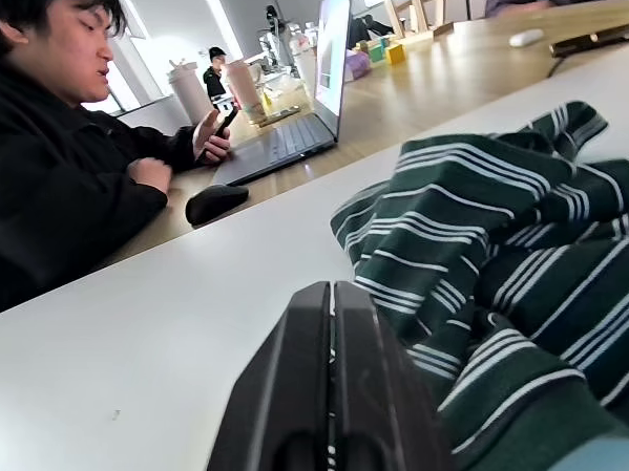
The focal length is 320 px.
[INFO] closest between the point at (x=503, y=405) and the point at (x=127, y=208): the point at (x=503, y=405)
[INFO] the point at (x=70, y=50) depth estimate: 0.58 m
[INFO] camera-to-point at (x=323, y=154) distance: 0.50 m
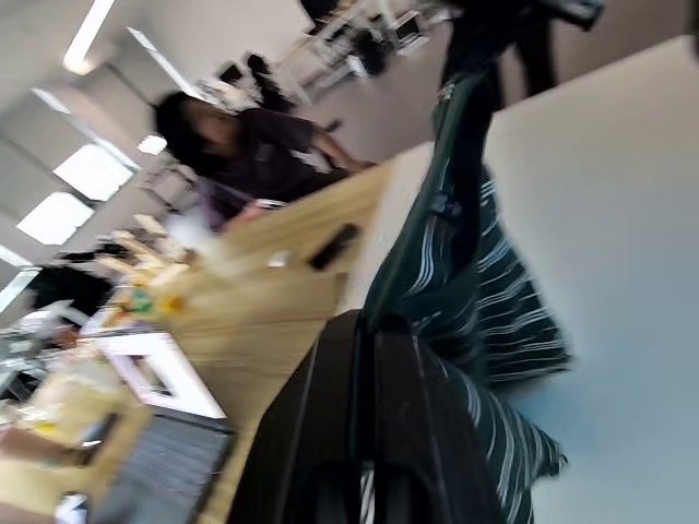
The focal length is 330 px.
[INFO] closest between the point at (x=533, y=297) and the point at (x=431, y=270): the point at (x=431, y=270)
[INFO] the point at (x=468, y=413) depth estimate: 0.06 m
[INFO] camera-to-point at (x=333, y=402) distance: 0.06 m
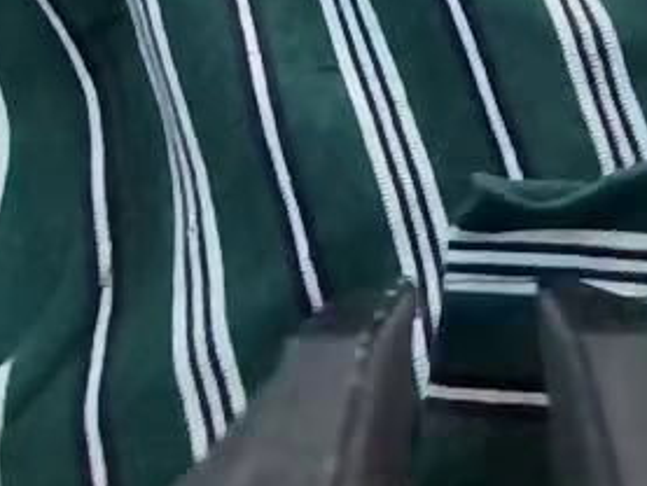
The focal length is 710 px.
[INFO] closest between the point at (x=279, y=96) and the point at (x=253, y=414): the point at (x=253, y=414)
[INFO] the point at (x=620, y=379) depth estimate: 0.07 m
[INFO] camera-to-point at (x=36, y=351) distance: 0.15 m
